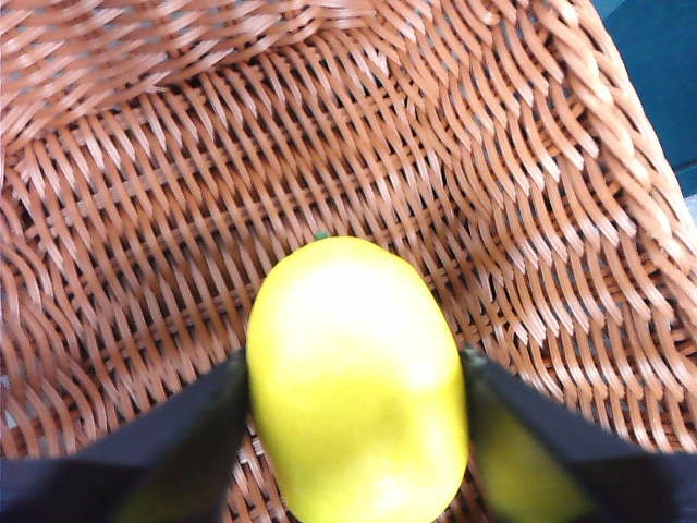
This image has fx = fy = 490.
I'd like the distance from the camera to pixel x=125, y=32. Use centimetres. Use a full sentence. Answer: The camera is separated from pixel x=125, y=32 by 14.8 centimetres.
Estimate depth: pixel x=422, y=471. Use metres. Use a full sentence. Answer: Pixel x=422, y=471 is at a depth of 0.108 metres.
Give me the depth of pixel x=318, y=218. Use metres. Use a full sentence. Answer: Pixel x=318, y=218 appears at a camera distance of 0.168 metres.
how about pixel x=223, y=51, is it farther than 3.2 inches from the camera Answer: Yes
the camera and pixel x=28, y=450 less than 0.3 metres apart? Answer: Yes
